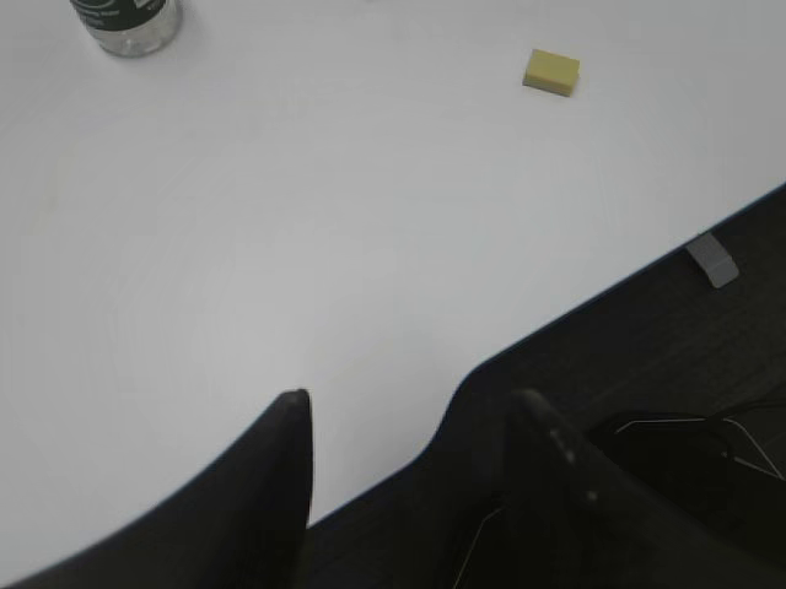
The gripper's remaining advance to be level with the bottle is twelve inches.
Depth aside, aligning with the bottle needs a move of six inches left and three inches up.
